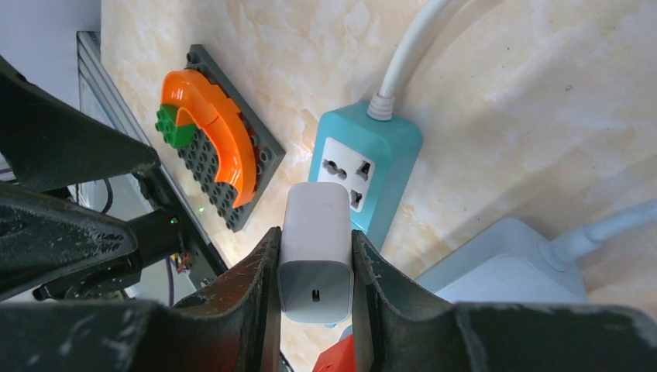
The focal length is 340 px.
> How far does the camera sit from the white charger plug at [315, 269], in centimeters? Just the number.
11.3
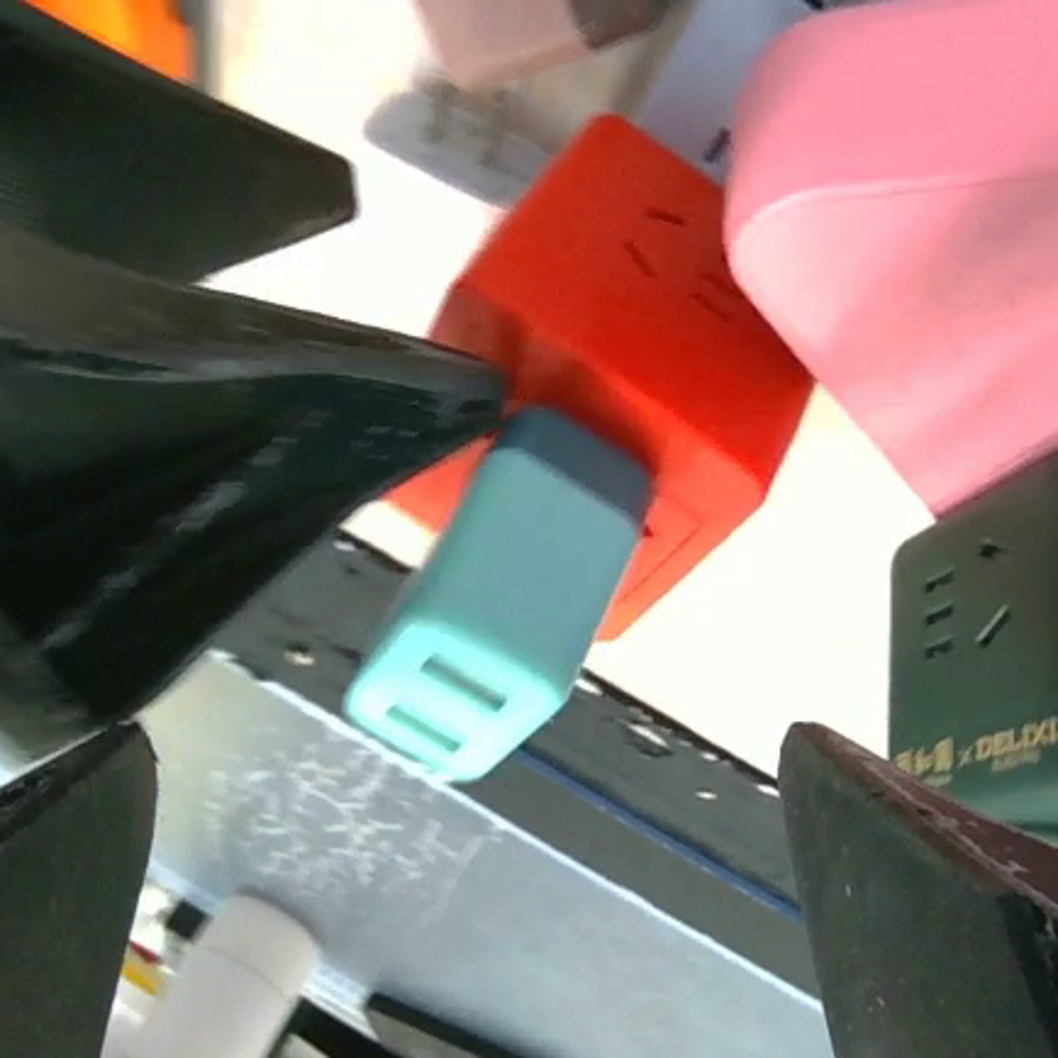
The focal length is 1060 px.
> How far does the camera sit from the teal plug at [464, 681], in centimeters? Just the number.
14.6
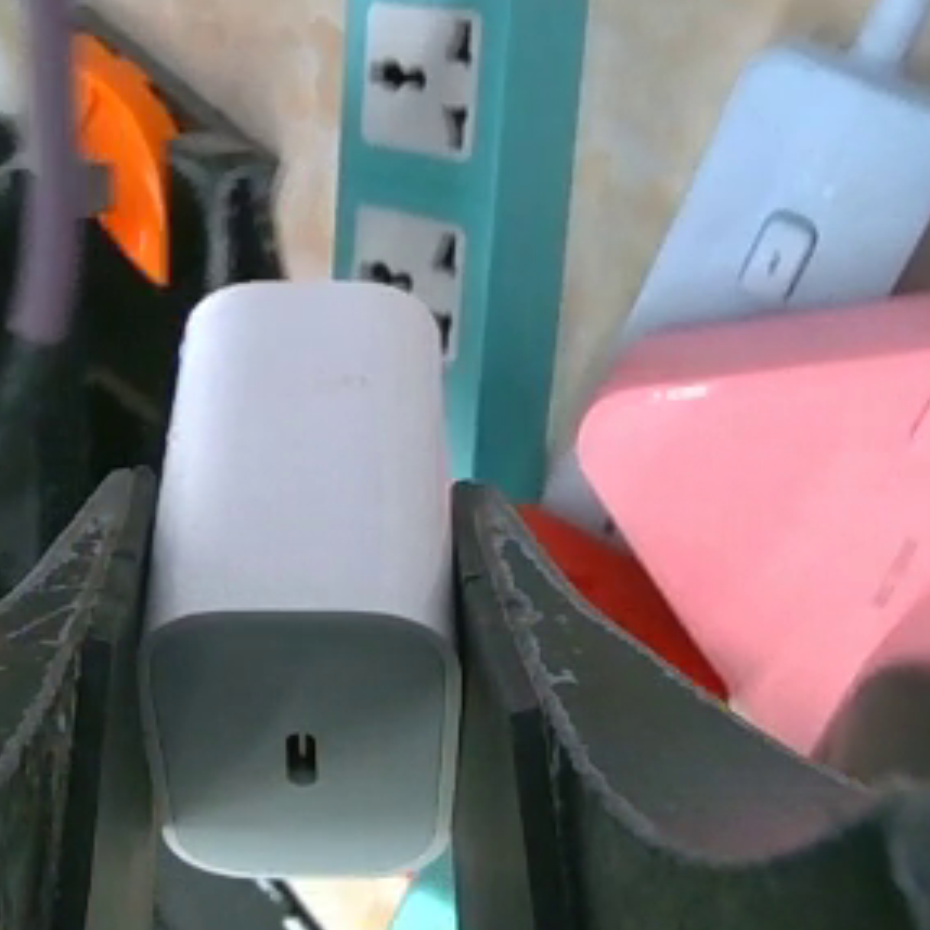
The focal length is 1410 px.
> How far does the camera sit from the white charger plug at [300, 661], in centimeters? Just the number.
11.3
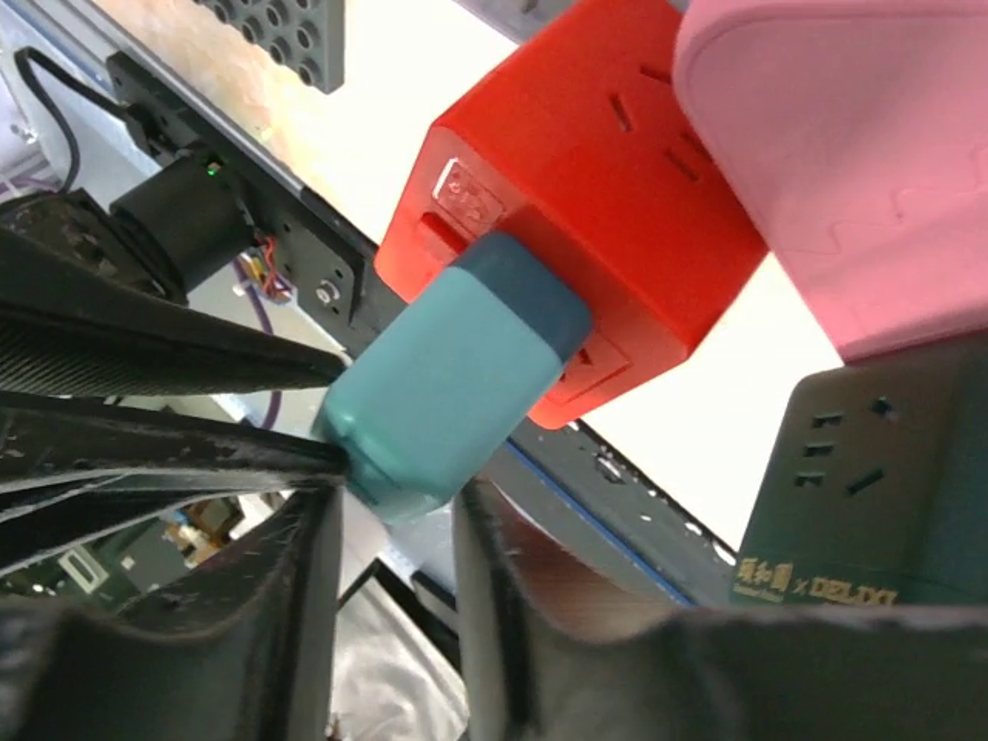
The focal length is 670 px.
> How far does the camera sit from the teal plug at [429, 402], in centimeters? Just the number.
10.2
